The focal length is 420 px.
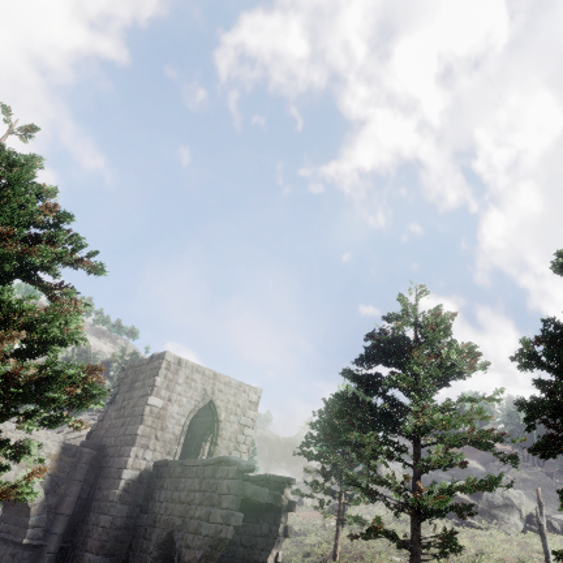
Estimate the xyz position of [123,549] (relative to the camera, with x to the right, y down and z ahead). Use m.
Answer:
(-5.84, 10.19, 16.82)

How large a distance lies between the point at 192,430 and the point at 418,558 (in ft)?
53.2

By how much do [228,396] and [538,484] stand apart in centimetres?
5978

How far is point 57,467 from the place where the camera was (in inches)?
728

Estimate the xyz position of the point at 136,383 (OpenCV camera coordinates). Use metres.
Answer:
(-6.70, 4.89, 20.87)

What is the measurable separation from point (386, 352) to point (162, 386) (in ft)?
34.0

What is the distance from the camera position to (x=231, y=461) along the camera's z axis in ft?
48.2

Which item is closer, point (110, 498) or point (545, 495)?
point (110, 498)

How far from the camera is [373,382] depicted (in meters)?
15.6

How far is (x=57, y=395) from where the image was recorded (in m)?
6.08

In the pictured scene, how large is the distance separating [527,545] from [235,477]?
2701 centimetres

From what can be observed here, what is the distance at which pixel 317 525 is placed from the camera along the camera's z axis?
35.0 meters

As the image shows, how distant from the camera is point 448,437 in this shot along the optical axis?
13375mm

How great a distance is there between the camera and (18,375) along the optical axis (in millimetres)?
6840

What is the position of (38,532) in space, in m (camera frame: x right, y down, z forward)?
(-9.14, 9.65, 17.40)

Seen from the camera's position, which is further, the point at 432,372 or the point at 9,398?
the point at 432,372

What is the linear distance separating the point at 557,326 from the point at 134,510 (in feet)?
55.3

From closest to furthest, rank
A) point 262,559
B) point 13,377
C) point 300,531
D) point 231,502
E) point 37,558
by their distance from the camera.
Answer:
point 13,377 < point 231,502 < point 262,559 < point 37,558 < point 300,531

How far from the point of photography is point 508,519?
35.1m

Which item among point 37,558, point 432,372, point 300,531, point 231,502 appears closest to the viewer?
point 432,372

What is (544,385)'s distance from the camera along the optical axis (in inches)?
247

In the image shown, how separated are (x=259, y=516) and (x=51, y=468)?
8713mm

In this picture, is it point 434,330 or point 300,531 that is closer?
point 434,330
